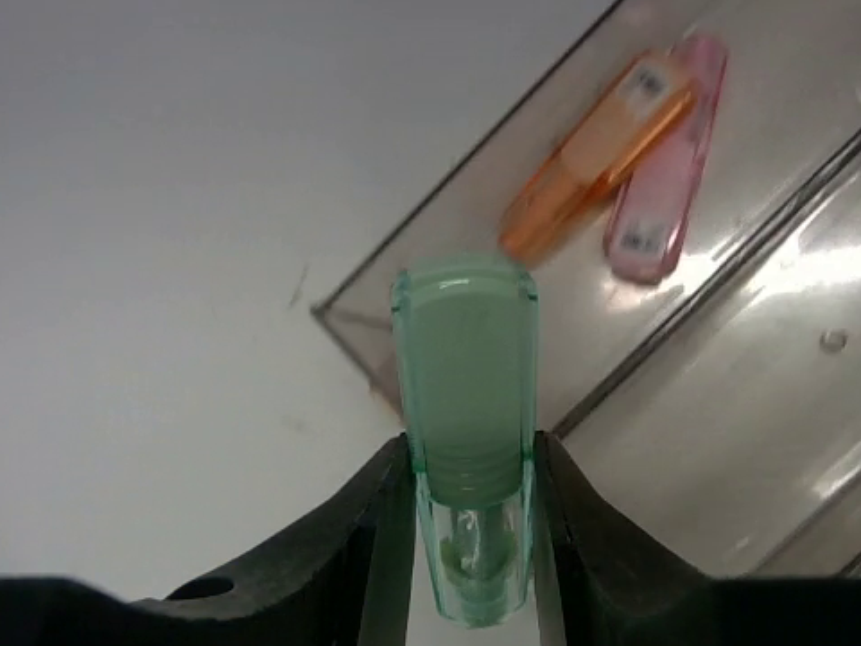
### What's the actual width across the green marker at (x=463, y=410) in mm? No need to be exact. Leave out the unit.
25

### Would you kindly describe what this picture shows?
A dark two-fingered gripper holds a translucent, pale-coloured plastic object over a light surface, with a compartmented tray holding two more colourful plastic items beside it.

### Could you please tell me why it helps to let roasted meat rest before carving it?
Resting helps the meat keep more of its juices when it is carved.

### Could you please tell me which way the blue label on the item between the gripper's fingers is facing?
There is no blue label visible on the item between the gripper's fingers.

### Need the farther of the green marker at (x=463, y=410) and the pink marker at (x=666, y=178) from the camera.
pink marker

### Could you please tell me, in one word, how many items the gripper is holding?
One

